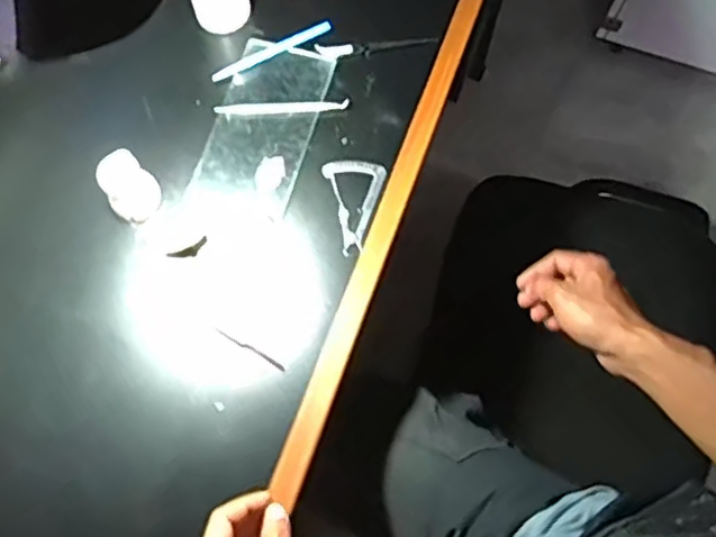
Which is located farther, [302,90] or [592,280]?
[302,90]

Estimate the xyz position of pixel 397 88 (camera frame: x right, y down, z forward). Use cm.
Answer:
(4.2, -19.7, 77.5)

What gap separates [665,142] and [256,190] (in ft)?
4.22

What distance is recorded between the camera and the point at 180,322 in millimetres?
697

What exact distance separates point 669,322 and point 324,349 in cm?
67.8

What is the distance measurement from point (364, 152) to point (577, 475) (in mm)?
722

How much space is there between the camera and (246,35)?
80.6 cm

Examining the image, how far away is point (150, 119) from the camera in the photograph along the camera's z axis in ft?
2.51

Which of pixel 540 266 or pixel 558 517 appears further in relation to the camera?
pixel 540 266

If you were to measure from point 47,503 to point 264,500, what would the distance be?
220mm

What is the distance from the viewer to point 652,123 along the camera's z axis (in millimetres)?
1702

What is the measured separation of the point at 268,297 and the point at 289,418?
11.5 centimetres

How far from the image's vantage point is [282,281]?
70.9 centimetres

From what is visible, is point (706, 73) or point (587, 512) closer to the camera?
point (587, 512)

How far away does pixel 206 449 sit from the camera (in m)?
0.67

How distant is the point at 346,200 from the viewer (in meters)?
0.73

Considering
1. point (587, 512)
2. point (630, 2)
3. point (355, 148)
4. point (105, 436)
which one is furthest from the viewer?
point (630, 2)

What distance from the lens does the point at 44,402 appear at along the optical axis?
2.241ft

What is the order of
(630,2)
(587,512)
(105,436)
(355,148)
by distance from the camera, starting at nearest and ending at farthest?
(587,512) < (105,436) < (355,148) < (630,2)

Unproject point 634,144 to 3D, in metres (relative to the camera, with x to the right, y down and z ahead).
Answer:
(0.673, -0.306, 1.764)

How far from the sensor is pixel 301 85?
77.2 cm

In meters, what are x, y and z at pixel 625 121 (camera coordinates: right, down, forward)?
(0.643, -0.357, 1.737)

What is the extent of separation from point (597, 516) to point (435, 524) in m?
0.15
